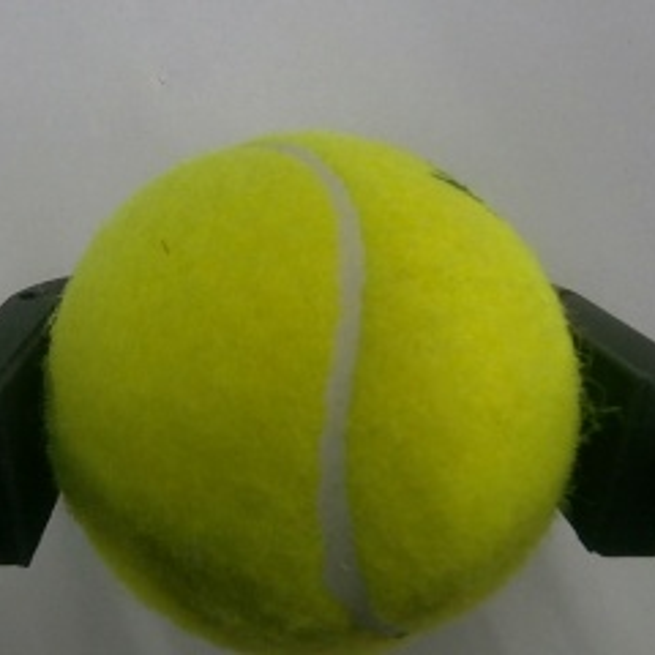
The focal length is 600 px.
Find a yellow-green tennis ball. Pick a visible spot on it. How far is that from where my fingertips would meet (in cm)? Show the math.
Where the fingertips would meet: pixel (291, 361), depth ≈ 11.2 cm
Yellow-green tennis ball: pixel (315, 377), depth ≈ 5.8 cm
Ahead = object depth − fingertip depth = 5.8 − 11.2 = -5.4 cm
Right of the fingertips ≈ -0.2 cm
Down from the fingertips ≈ -0.2 cm
Total distance = √(ahead² + right² + down²) = √((-5.4)² + (-0.2)² + (-0.2)²) = 5.4 cm
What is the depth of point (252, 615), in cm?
6.3
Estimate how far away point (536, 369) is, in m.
0.065
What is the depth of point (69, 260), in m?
0.124
